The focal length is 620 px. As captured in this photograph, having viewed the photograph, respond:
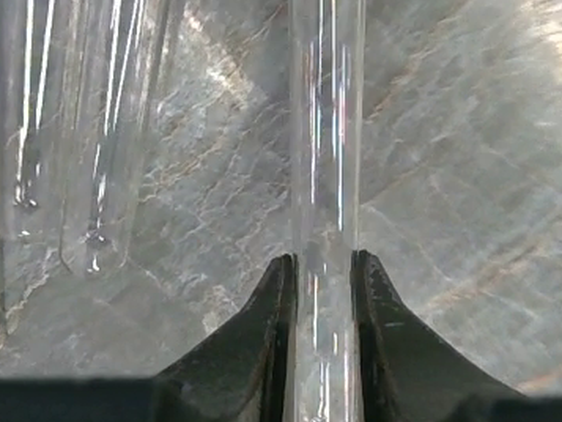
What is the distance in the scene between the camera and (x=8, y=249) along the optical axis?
0.181 m

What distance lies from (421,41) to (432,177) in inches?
1.42

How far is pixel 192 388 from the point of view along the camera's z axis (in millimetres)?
76

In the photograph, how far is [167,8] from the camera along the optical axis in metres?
0.148

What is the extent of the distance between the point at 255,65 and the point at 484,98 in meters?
0.058

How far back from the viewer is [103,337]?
0.192 m

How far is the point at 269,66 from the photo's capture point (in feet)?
0.499

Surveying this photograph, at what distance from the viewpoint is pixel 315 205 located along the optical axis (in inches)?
6.59

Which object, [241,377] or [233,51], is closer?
[241,377]

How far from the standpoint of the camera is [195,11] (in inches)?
5.81

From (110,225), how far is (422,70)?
0.094m

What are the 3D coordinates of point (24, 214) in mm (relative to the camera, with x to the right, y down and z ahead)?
(-70, 1, 175)

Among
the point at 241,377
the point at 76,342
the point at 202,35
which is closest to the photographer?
the point at 241,377

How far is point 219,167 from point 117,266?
0.144 ft

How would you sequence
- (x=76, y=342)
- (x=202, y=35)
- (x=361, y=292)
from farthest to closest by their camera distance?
1. (x=76, y=342)
2. (x=202, y=35)
3. (x=361, y=292)

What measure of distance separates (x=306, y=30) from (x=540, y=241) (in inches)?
3.42

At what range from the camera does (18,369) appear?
7.88 inches

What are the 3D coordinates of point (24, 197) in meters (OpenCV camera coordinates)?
(-0.069, -0.004, 0.173)

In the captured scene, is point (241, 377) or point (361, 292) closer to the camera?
point (241, 377)

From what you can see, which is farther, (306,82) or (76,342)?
(76,342)

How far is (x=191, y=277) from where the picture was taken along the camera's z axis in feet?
0.592

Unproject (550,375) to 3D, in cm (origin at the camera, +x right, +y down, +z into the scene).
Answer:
(8.5, 5.2, 18.8)

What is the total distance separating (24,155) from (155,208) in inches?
1.42
